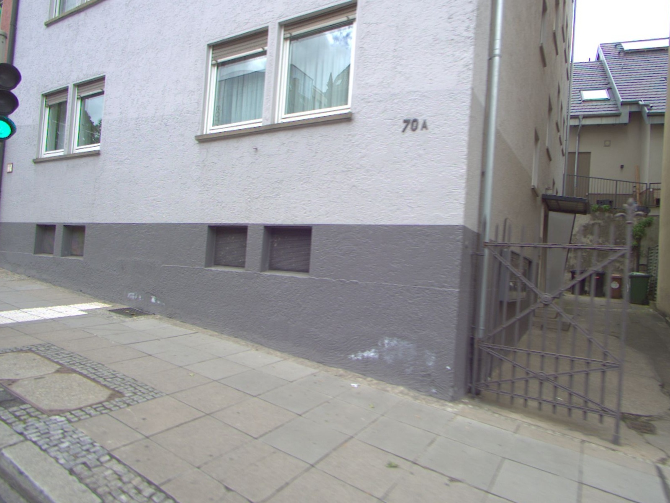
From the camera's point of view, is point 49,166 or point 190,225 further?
point 49,166

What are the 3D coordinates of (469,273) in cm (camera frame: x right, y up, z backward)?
(139, -21, -418)

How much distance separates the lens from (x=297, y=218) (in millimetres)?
5122

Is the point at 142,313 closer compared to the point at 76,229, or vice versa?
the point at 142,313

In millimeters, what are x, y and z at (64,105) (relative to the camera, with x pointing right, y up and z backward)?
(-5409, 2822, -8709)

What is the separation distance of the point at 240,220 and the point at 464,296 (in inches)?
123

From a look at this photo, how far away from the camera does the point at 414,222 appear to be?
427cm

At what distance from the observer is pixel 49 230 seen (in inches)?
342

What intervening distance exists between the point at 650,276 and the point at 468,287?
13616 mm

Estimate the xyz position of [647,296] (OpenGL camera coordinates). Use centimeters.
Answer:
(1102, -153, -1391)

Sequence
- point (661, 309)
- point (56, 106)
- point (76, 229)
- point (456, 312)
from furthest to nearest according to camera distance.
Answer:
point (661, 309)
point (56, 106)
point (76, 229)
point (456, 312)

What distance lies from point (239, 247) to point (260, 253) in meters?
0.56

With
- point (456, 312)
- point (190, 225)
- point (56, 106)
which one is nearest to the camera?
point (456, 312)

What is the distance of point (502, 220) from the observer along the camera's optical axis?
5542 mm

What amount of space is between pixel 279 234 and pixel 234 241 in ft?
2.62

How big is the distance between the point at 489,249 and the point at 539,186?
579 centimetres

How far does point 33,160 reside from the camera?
29.5ft

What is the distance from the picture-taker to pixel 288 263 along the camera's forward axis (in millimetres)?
5323

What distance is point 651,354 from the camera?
724cm

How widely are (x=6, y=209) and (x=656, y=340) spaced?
14369mm

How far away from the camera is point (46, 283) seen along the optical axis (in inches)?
327

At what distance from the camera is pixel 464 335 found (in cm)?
413

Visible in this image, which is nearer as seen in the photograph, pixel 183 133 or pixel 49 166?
pixel 183 133
